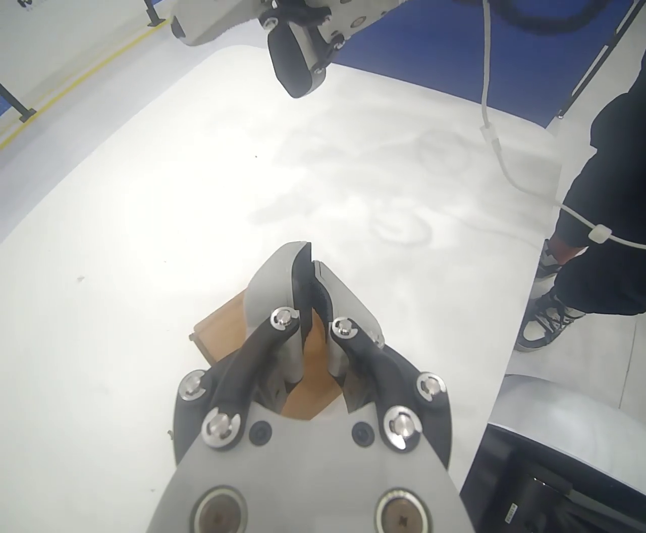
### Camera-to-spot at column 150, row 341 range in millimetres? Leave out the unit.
230

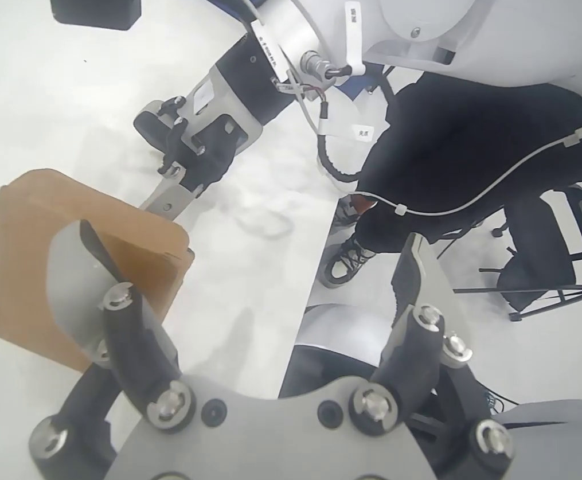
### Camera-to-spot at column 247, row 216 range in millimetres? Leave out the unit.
298

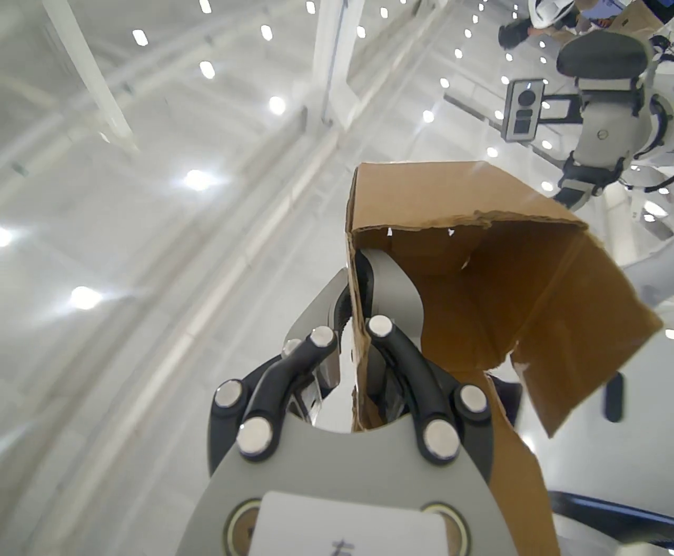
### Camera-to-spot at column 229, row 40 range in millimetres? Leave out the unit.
4633

